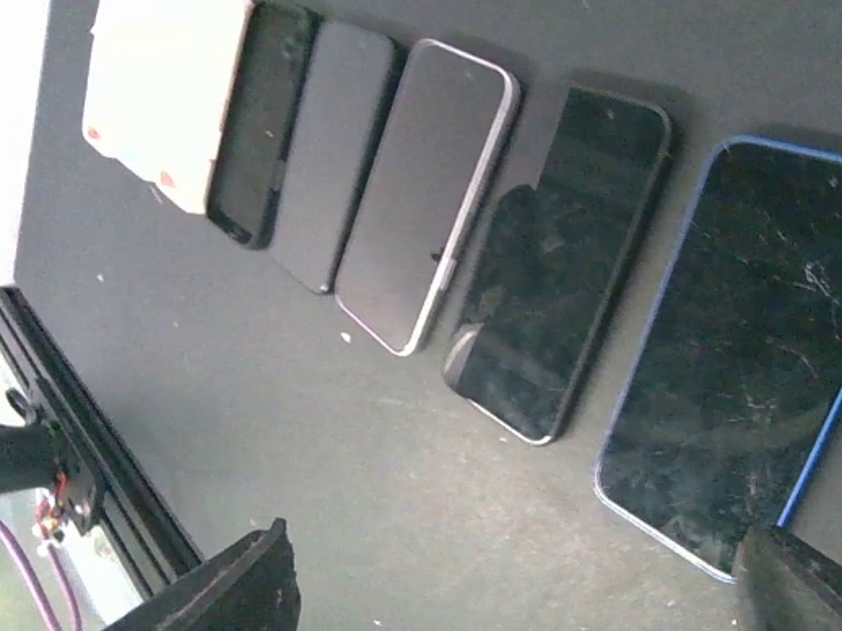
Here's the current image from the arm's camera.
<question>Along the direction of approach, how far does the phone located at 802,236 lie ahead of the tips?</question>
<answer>5.2 in</answer>
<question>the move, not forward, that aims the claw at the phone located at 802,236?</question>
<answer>3.7 in to the right / 0.5 in up</answer>
